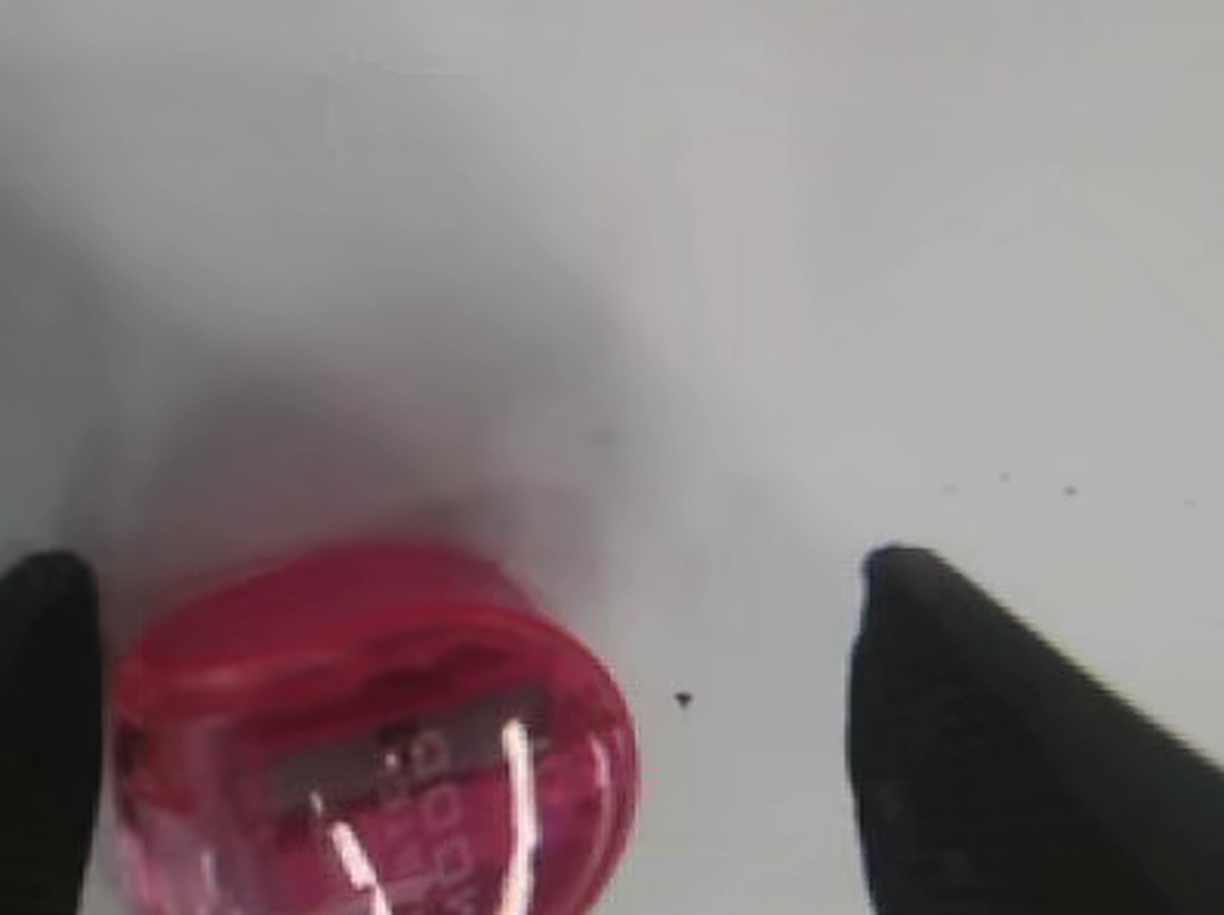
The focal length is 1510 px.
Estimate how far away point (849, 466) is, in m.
0.149
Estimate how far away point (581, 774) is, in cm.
12.2
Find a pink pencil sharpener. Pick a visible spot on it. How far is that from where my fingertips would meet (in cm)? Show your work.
Where the fingertips would meet: pixel (474, 660), depth ~ 12.0 cm
Pink pencil sharpener: pixel (374, 790), depth ~ 11.6 cm
Ahead = object depth - fingertip depth = 11.6 - 12.0 = -0.4 cm
Right of the fingertips ~ -0.8 cm
Down from the fingertips ~ 0.9 cm
Total distance = sqrt(ahead**2 + right**2 + down**2) = sqrt((-0.4)**2 + (-0.8)**2 + 0.9**2) = 1.3 cm
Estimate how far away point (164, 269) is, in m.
0.120
